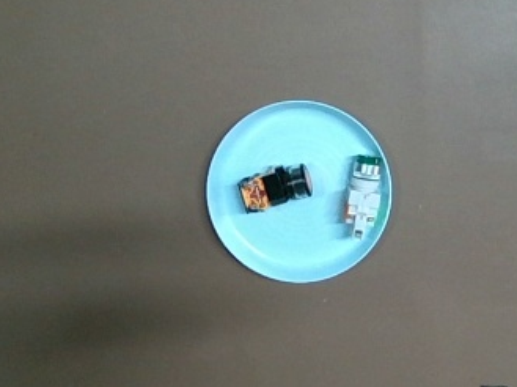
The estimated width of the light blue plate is 7.2 inches.
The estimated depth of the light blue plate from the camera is 24.8 inches.
